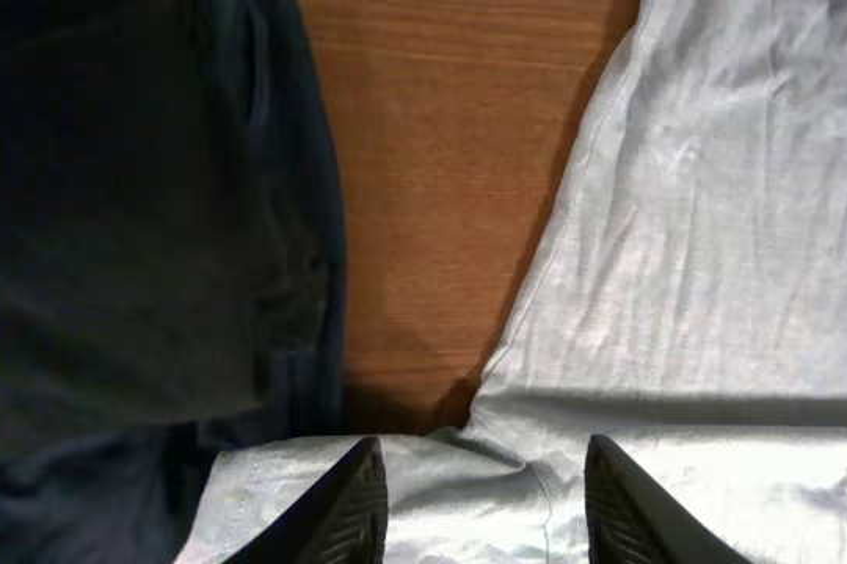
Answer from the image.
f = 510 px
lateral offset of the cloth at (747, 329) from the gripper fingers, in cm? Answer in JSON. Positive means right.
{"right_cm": 13.2}
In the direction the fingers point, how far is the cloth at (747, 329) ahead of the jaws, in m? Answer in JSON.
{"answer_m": 0.151}
